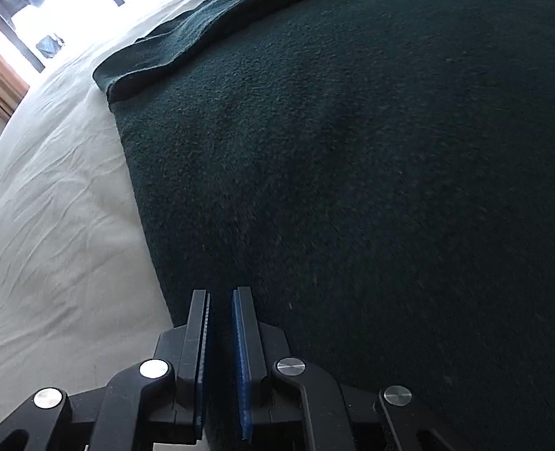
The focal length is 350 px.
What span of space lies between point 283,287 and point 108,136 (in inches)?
8.27

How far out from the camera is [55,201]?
0.228 m

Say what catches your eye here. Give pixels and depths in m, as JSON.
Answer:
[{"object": "dark green knitted garment", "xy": [399, 159], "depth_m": 0.140}]

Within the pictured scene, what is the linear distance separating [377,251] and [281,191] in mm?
52

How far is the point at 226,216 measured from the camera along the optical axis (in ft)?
0.510

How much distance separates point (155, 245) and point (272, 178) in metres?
0.065

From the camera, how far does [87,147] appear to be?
262mm

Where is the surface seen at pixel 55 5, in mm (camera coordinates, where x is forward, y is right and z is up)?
(1802, -1558, 1644)

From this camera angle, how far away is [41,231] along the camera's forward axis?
212mm

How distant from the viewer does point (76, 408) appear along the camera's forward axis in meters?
0.060

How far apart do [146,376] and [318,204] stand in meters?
0.098

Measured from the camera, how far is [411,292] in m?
0.110

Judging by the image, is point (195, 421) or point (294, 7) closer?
point (195, 421)

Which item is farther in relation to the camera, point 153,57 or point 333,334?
point 153,57

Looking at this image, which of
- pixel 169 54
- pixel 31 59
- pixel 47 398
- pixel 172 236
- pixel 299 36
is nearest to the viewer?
pixel 47 398

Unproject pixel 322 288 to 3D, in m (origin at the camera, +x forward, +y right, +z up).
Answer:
(0.125, 0.017, -0.023)

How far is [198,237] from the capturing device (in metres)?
0.155

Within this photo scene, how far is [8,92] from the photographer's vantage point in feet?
5.532
